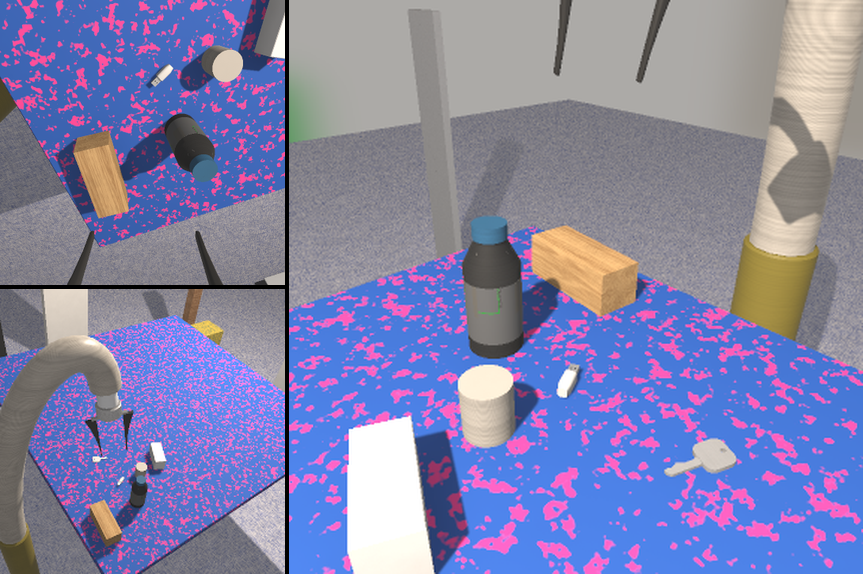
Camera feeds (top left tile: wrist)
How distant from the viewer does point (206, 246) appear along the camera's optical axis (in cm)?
183.8

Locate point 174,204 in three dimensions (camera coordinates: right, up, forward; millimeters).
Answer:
(58, -113, 472)

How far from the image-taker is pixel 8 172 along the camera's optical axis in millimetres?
1396

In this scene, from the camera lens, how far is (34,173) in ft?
4.64

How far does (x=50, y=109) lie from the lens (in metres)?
0.37

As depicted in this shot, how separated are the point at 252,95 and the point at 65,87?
0.28 metres

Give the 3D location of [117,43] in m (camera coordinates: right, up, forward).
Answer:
(-0.033, 0.129, 0.337)

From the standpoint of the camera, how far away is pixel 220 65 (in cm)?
32.0

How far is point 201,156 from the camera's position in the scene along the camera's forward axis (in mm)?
297

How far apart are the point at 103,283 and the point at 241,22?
6.578ft

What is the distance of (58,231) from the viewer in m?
1.62

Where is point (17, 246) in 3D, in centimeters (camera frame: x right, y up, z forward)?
(-79.1, -66.0, 164.3)

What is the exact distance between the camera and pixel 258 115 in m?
0.41

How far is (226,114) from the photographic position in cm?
40.0
